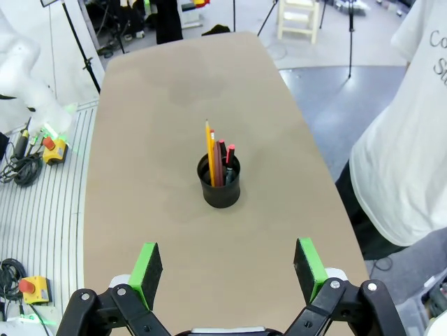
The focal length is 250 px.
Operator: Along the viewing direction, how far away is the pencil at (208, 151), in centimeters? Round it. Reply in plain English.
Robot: The pencil at (208, 151) has a depth from the camera of 48 cm.
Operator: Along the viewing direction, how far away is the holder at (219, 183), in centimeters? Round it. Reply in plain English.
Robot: The holder at (219, 183) has a depth from the camera of 51 cm.
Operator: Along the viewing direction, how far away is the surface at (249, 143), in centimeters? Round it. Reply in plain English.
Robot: The surface at (249, 143) has a depth from the camera of 63 cm.
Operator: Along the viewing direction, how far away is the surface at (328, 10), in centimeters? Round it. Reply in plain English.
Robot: The surface at (328, 10) has a depth from the camera of 295 cm.
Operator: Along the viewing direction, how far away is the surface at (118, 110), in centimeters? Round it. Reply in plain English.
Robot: The surface at (118, 110) has a depth from the camera of 72 cm.
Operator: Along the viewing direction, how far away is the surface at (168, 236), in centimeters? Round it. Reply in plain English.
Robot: The surface at (168, 236) has a depth from the camera of 52 cm.
